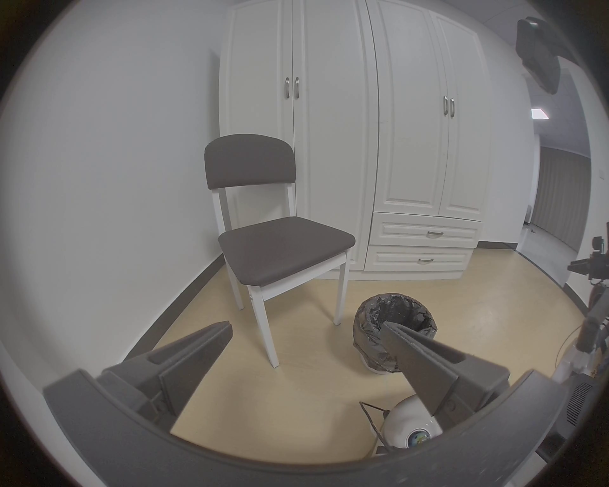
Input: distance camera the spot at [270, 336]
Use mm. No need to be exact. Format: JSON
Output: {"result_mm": 452}
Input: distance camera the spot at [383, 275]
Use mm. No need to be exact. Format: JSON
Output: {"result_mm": 966}
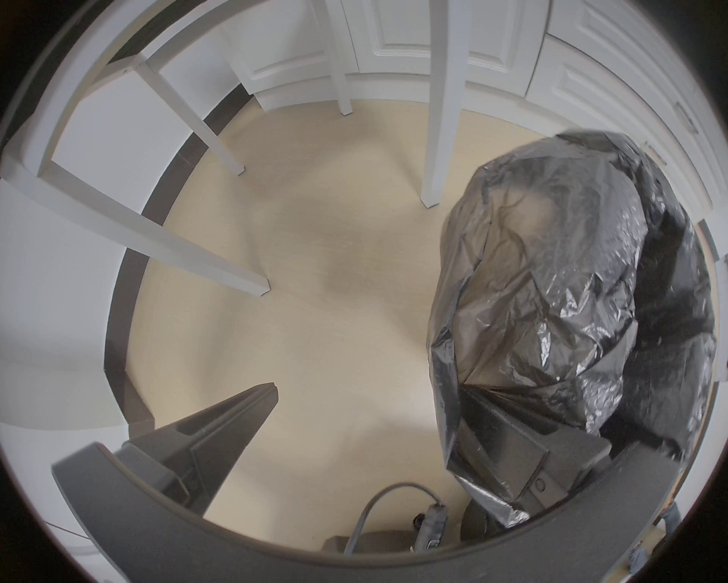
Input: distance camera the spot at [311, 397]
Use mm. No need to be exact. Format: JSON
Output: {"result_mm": 282}
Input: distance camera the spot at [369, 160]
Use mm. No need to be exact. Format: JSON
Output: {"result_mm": 356}
